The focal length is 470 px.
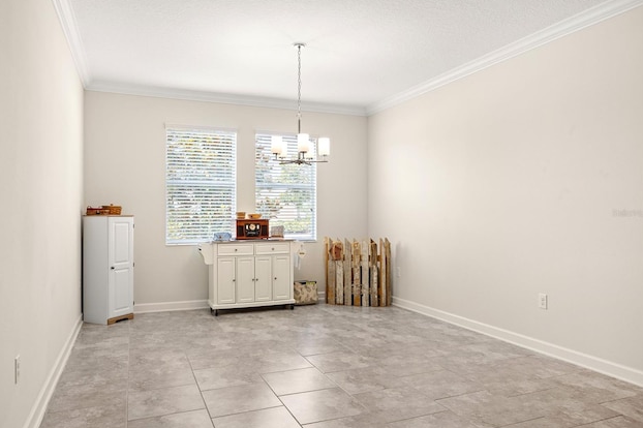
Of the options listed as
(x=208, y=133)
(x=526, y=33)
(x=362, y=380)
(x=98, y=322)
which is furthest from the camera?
(x=208, y=133)

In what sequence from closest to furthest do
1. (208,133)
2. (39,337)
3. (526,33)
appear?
1. (39,337)
2. (526,33)
3. (208,133)

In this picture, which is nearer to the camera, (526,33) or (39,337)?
(39,337)

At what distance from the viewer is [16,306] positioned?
2194 millimetres

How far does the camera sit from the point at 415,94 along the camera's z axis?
5.72 m

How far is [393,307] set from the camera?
5927mm

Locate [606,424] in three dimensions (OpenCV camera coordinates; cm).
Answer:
(157, 116, 261)

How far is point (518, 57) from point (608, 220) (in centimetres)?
168

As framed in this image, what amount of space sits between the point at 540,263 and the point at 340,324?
6.83 ft

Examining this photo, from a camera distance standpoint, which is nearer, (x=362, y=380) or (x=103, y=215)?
(x=362, y=380)

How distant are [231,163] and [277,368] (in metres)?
3.22

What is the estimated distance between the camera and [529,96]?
162 inches

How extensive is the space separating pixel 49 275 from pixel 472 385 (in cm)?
291

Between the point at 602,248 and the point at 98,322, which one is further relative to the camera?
the point at 98,322

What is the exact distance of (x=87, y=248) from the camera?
4875mm

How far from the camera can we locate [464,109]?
4918 millimetres

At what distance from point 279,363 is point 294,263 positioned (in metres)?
2.47

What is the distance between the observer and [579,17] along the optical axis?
360 cm

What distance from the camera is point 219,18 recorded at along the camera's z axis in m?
3.65

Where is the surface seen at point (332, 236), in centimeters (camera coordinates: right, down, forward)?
(15, 31, 665)

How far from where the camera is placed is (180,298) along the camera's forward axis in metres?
5.80

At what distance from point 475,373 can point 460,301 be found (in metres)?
1.57

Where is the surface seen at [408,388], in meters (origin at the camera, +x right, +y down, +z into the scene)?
(0.58, 1.16, 3.13)
